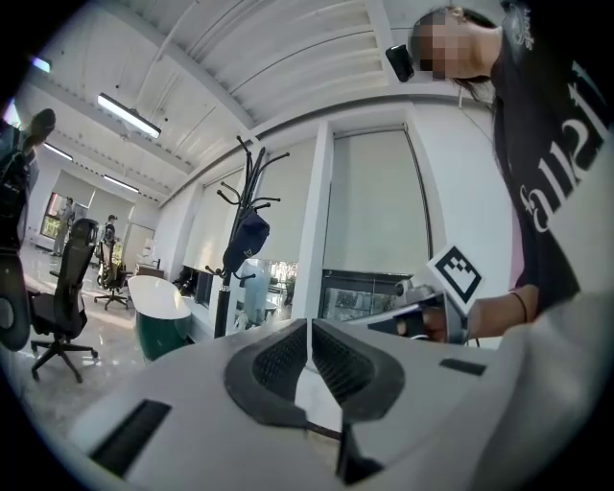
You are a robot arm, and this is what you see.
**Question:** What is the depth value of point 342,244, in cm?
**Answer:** about 107.3 centimetres

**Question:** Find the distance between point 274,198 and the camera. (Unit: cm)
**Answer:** about 80.6 centimetres

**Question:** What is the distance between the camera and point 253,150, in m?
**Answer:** about 1.662 metres

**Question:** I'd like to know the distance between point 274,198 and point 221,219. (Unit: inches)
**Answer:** about 58.1 inches

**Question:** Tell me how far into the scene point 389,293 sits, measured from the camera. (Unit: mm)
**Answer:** about 911 millimetres

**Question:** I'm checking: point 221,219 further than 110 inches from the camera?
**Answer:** no

